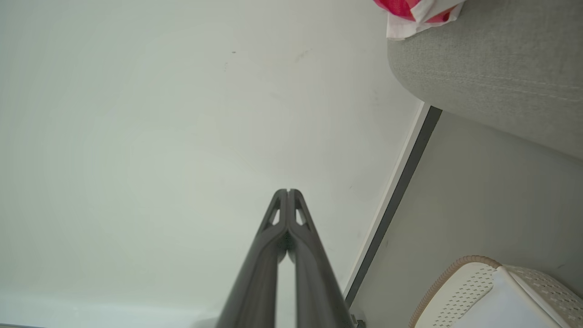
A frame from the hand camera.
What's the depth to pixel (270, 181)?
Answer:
0.700 m
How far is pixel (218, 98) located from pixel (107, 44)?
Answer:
0.270 m
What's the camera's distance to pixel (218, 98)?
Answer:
0.572 m
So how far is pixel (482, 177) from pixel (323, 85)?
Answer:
0.439 m
